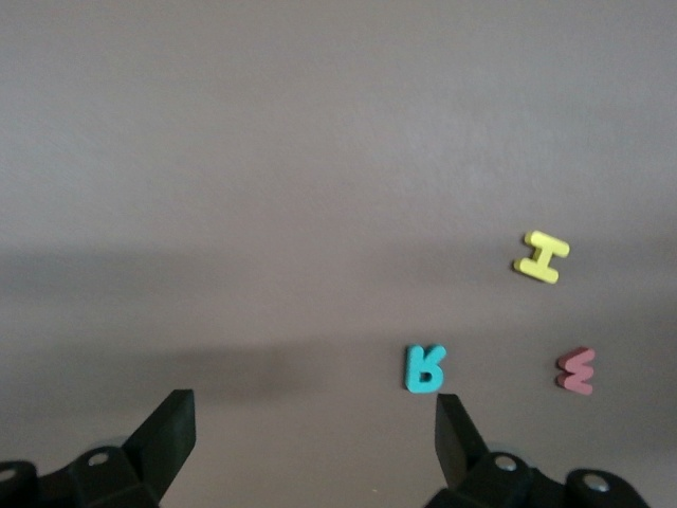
Q: For my lab report, what is the width of the teal letter?
A: 0.9 in
